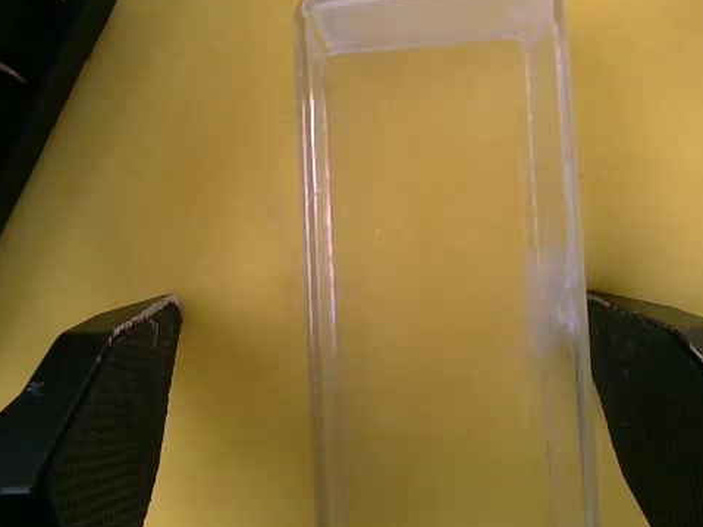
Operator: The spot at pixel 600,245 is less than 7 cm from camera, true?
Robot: No
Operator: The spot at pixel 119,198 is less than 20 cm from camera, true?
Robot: Yes
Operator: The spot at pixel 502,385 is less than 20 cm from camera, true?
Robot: Yes
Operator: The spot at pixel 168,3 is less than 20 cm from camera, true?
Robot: Yes
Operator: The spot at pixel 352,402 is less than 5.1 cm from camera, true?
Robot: No
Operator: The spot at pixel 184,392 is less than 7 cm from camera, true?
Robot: No
